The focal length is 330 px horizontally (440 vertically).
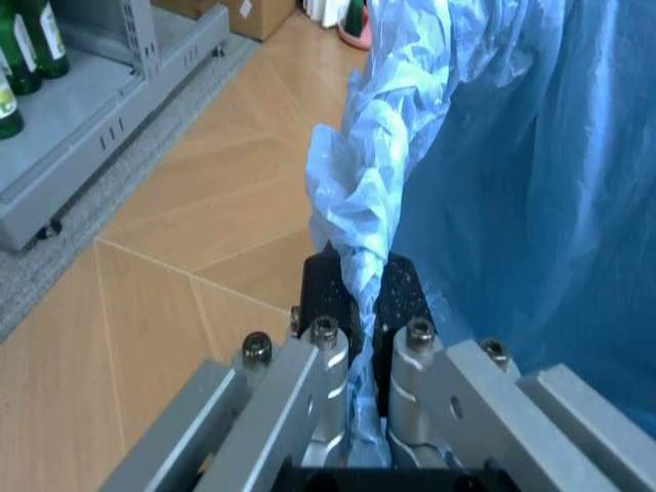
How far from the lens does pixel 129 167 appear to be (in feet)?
2.370

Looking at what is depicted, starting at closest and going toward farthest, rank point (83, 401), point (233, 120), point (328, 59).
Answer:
point (83, 401) → point (233, 120) → point (328, 59)

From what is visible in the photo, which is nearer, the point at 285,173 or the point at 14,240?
the point at 14,240

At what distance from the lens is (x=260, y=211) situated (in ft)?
2.338

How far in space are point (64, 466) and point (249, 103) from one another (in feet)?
2.461

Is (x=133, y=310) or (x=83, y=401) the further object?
(x=133, y=310)

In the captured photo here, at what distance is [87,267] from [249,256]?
277 millimetres

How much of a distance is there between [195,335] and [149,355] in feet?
0.225

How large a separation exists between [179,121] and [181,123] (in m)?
0.011

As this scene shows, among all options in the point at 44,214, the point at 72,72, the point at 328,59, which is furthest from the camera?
the point at 328,59

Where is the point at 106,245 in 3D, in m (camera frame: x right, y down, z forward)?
(-0.403, -0.003, 0.603)

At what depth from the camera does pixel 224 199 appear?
2.352 feet

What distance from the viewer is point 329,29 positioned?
4.392 feet

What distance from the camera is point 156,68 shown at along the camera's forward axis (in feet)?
2.561

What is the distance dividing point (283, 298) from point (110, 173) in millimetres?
442

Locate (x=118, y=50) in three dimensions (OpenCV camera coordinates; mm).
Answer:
(-474, -337, 750)

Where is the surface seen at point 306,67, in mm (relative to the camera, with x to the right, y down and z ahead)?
(-63, -460, 1123)

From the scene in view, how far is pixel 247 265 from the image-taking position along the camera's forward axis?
0.629 meters

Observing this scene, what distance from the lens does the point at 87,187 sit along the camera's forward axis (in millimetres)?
672

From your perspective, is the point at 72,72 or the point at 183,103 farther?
the point at 183,103

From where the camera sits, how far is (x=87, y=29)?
2.491 feet

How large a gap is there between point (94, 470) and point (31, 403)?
0.406 ft

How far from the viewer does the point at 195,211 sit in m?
0.683
